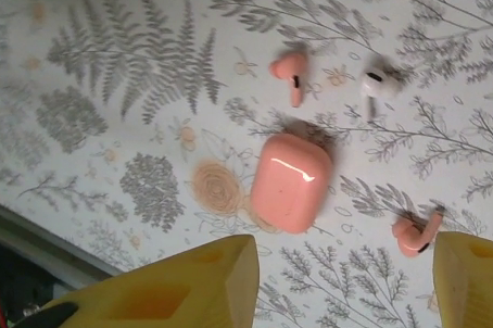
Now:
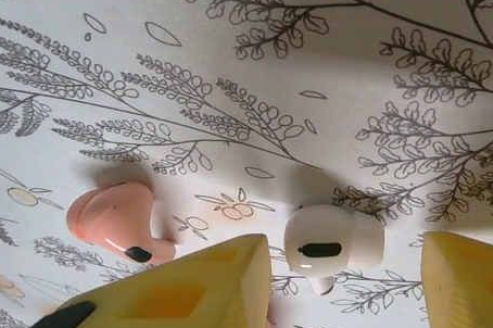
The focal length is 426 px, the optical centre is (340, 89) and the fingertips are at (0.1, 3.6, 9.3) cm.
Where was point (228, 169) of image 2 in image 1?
[342, 54]
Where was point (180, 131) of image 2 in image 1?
[329, 33]
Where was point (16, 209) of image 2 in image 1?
[232, 77]
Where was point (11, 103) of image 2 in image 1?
[267, 15]
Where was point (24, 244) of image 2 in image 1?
[220, 103]
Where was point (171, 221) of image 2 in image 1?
[305, 86]
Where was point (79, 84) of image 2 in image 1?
[300, 8]
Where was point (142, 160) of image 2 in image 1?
[308, 47]
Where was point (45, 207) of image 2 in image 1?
[247, 76]
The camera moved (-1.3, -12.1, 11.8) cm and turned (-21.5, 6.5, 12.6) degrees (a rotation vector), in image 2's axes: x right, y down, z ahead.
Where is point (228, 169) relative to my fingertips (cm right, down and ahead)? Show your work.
Match in image 1: (342, 54)
Lens distortion: small
Without the rotation = (342, 54) rotated by (21.5, -6.5, -12.6) degrees = (263, -114)
Disparity in y = -114 - 169 = -283 px
Pixels from centre = -114 - 89 = -203 px
Depth = (focal length · move down - pixels from centre · move ahead) / disparity = (426 · (-12.1) - (-203) · 11.8) / (-283) = (-5154.6 - (-2395.4)) / (-283) = -2759.2 / (-283) = 9.7 cm
Right of the camera = (x - centre x) · depth / focal length = (228 - 340) · 9.7 / 426 = -2.6 cm
Down from the camera = (y - centre y) · depth / focal length = (169 - 89) · 9.7 / 426 = 1.8 cm
From the fingertips = (right, down, depth) - fingertips = (-2.6, 1.8, 9.7) - (0.1, 3.6, 9.3) = (-2.7, -1.8, 0.4) cm
Between the fingers? maybe
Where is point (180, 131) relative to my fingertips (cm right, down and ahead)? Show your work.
Match in image 1: (329, 33)
Lens distortion: small
Without the rotation = (329, 33) rotated by (21.5, -6.5, -12.6) degrees = (242, -137)
Disparity in y = -137 - 131 = -268 px
Pixels from centre = -137 - 89 = -226 px
Depth = (focal length · move down - pixels from centre · move ahead) / disparity = (426 · (-12.1) - (-226) · 11.8) / (-268) = (-5154.6 - (-2666.8)) / (-268) = -2487.8 / (-268) = 9.3 cm
Right of the camera = (x - centre x) · depth / focal length = (180 - 340) · 9.3 / 426 = -3.5 cm
Down from the camera = (y - centre y) · depth / focal length = (131 - 89) · 9.3 / 426 = 0.9 cm
From the fingertips = (right, down, depth) - fingertips = (-3.5, 0.9, 9.3) - (0.1, 3.6, 9.3) = (-3.6, -2.7, 0.0) cm
Between the fingers? no
